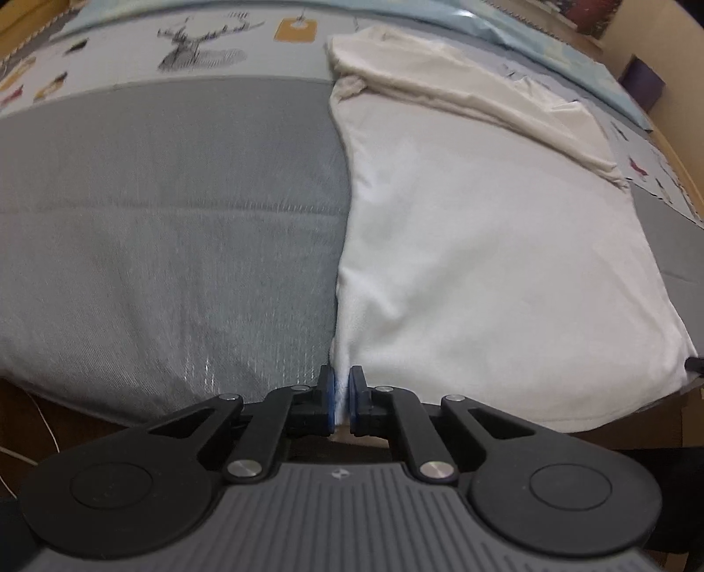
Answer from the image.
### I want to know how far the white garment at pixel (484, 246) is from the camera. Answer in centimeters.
24.0 cm.

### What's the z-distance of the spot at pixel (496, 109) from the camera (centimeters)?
32.4 cm.

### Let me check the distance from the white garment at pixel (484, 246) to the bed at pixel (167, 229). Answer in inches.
9.3 in.

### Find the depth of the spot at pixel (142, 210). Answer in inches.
8.1 in.

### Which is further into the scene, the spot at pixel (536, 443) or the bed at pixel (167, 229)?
The bed at pixel (167, 229).

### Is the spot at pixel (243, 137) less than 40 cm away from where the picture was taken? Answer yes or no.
Yes.

